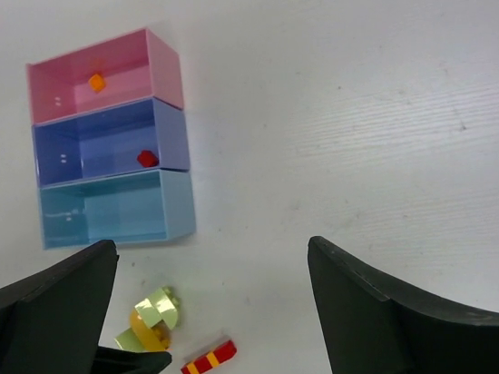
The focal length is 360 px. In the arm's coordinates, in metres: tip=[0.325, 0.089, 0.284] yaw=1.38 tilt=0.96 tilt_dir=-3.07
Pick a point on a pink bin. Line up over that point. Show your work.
Pink bin: pixel (138, 66)
Where the gripper would land: (302, 224)
Offset right in the picture ≈ -0.197 m
Offset up in the picture ≈ 0.199 m
Picture right, in the arm's axes = (cos(yaw), sin(yaw)) = (cos(1.38), sin(1.38)) = (0.190, 0.982)
Picture up, in the arm's axes = (-sin(yaw), cos(yaw)) = (-0.982, 0.190)
Move = offset right * picture right + offset up * picture up = -0.197 * (0.190, 0.982) + 0.199 * (-0.982, 0.190) = (-0.233, -0.156) m
New position = tip + move = (0.325, 0.089) + (-0.233, -0.156) = (0.092, -0.067) m
Distance to move = sqrt((-0.233)^2 + (-0.156)^2) = 0.280 m
Lined up before moving (within 0.02 m)? 0.280 >= 0.02, so no
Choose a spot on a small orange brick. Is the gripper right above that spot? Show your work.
Small orange brick: pixel (96, 82)
Where the gripper would land: (302, 224)
Offset right in the picture ≈ -0.256 m
Offset up in the picture ≈ 0.186 m
Picture right, in the arm's axes = (cos(yaw), sin(yaw)) = (cos(1.38), sin(1.38)) = (0.190, 0.982)
Picture up, in the arm's axes = (-sin(yaw), cos(yaw)) = (-0.982, 0.190)
Move = offset right * picture right + offset up * picture up = -0.256 * (0.190, 0.982) + 0.186 * (-0.982, 0.190) = (-0.231, -0.216) m
New position = tip + move = (0.325, 0.089) + (-0.231, -0.216) = (0.094, -0.127) m
Distance to move = sqrt((-0.231)^2 + (-0.216)^2) = 0.316 m
Lined up (within 0.02 m)? 0.316 >= 0.02, so no
